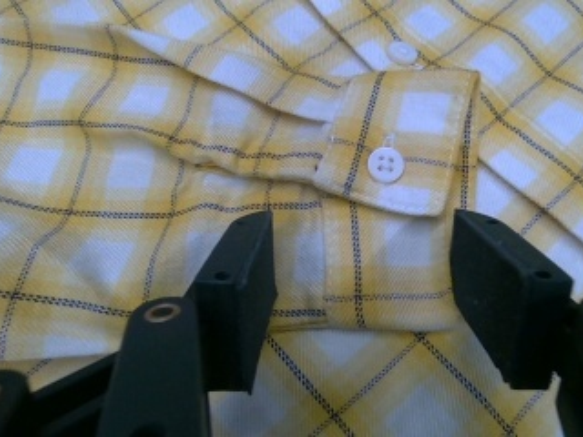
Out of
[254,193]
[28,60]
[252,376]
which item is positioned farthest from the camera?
[28,60]

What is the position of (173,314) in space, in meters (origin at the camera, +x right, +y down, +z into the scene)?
(-0.019, 0.016, 0.067)

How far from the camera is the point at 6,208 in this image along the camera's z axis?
12.8 centimetres

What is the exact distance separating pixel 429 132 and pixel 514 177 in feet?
0.098

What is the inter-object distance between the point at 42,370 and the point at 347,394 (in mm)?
82

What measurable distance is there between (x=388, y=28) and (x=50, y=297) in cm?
13.9

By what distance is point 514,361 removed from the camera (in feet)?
0.229

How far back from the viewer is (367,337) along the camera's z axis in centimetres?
10.7

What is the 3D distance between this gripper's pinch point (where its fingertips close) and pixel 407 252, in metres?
0.015

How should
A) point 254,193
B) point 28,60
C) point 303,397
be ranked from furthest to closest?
point 28,60
point 254,193
point 303,397

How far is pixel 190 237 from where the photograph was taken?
0.393 feet

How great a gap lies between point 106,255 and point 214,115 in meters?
0.055

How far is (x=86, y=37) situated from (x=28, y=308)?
9.7 centimetres

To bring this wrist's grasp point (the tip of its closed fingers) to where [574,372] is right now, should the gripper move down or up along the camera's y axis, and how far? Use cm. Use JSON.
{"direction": "down", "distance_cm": 1.9}

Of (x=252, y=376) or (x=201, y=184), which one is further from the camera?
(x=201, y=184)

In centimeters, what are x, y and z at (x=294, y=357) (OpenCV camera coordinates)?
(0.1, 3.7, 10.6)

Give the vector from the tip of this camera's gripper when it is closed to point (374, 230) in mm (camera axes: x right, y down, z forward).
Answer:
(6, -4, 3)

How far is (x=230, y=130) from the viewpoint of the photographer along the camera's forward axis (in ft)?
0.429

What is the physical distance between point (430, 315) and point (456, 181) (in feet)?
0.133

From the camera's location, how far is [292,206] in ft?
0.396

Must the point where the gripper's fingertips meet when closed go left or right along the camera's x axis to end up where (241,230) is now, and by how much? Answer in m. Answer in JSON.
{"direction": "left", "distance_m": 0.029}

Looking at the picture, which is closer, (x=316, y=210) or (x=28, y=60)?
(x=316, y=210)

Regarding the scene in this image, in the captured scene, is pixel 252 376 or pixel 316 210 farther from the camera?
pixel 316 210

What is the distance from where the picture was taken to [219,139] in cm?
13.0

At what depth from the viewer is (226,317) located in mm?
70

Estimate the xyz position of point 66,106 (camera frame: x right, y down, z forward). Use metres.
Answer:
(-0.076, -0.038, 0.139)

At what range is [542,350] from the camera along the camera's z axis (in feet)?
0.224
